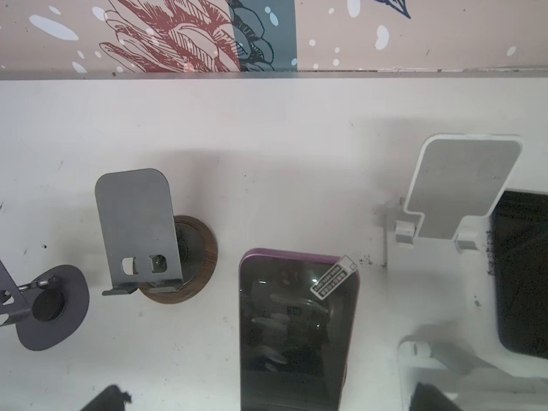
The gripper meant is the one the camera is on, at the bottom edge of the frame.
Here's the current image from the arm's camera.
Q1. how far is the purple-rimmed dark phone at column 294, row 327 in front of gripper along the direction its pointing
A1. ~3.1 inches

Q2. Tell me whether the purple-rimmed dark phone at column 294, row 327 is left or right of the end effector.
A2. right

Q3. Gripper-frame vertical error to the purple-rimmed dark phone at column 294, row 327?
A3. 1.8 inches down

